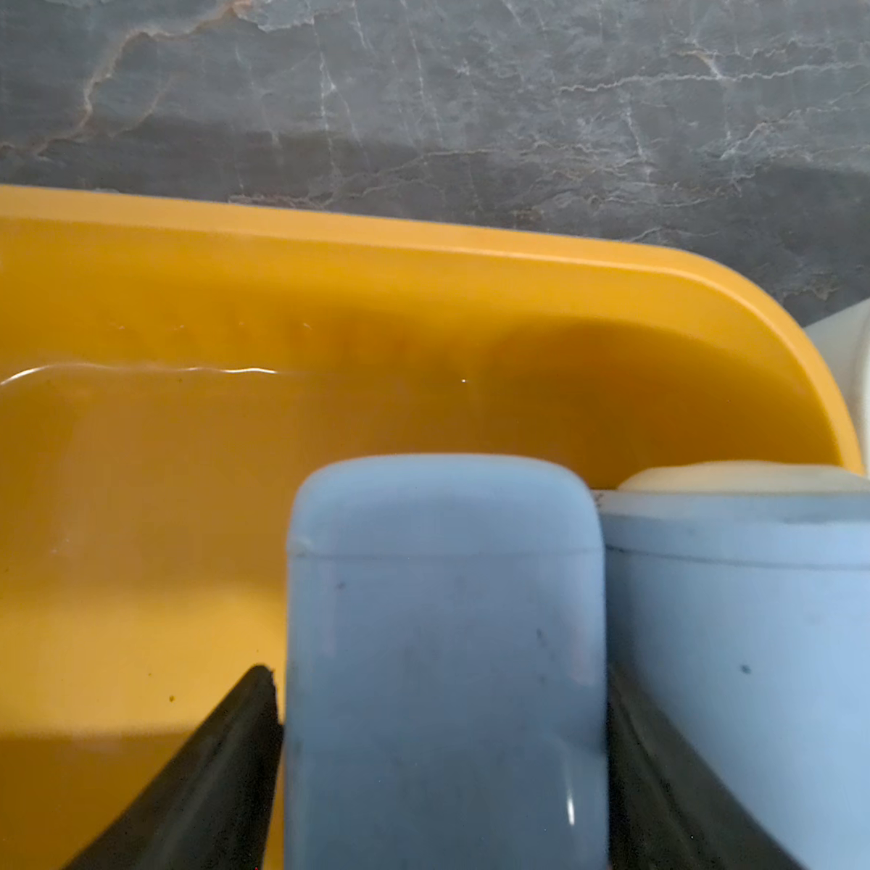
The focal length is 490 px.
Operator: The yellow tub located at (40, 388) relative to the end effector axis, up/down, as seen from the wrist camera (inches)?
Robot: 1.3 up
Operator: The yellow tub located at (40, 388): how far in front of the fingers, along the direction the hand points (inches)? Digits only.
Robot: 2.6
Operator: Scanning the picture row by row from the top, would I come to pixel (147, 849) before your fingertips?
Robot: no
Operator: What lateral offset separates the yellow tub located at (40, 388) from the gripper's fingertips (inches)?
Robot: 4.4 left
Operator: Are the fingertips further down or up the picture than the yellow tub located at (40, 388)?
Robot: down
